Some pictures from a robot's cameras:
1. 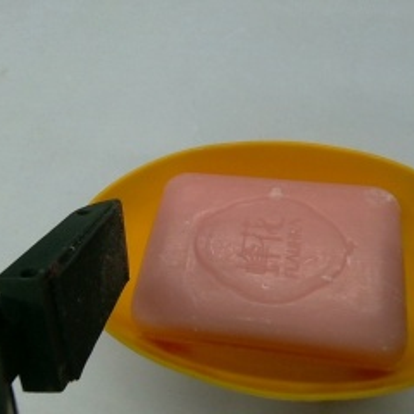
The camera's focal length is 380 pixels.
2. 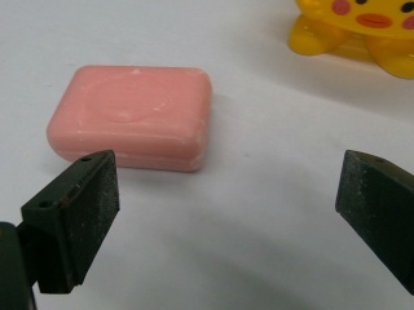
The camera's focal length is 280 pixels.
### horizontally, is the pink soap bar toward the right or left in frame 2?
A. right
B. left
B

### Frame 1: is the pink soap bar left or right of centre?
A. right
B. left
A

